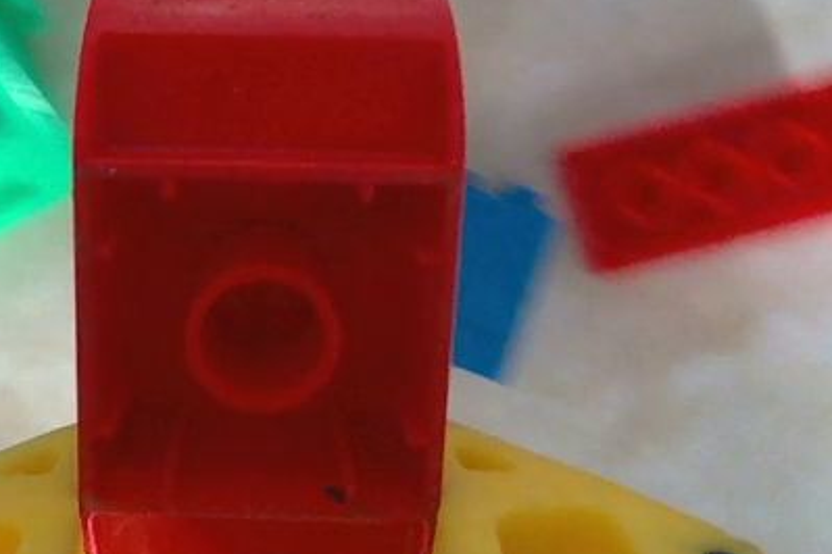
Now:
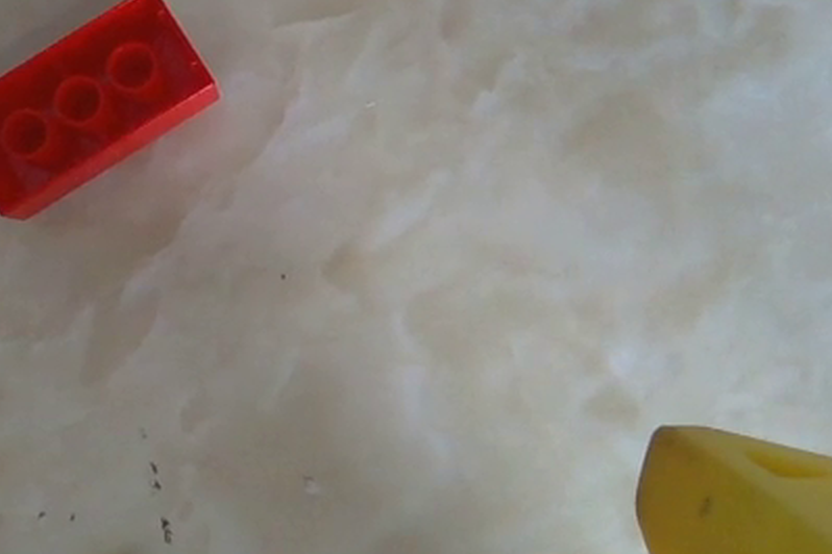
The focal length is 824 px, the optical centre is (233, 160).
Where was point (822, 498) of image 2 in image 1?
on the gripper
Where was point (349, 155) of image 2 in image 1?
out of view
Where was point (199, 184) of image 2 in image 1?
[791, 291]
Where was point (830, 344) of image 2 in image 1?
out of view
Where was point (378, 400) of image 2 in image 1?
out of view
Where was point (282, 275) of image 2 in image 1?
out of view
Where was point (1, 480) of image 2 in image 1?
hidden
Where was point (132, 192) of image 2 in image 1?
[709, 277]
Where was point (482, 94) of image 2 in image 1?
out of view
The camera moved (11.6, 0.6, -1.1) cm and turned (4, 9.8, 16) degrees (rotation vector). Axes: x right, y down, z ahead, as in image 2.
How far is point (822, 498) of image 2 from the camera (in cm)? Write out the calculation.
In image 1: it moves with the camera, so can't triangulate
Estimated depth: about 7.2 cm
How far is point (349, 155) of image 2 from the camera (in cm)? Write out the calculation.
In image 1: out of view, so can't triangulate
Estimated depth: about 22.6 cm
